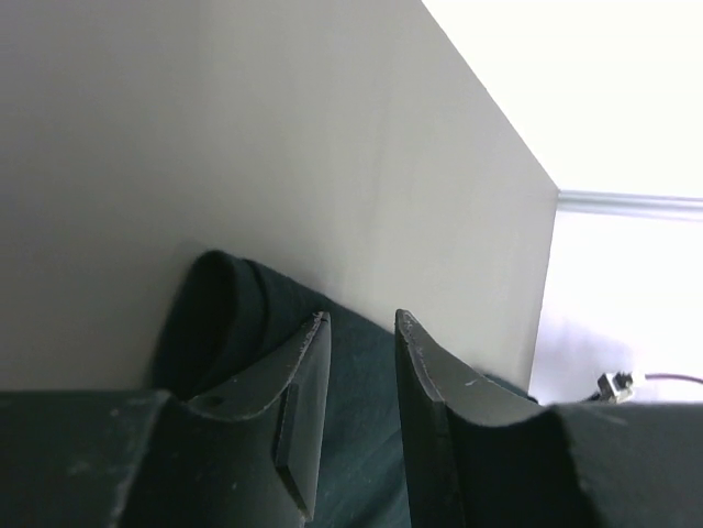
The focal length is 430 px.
the cloth at (220, 308) side relative to gripper (left/right) ... left
the cloth at (220, 308) camera depth ... 10.6 centimetres
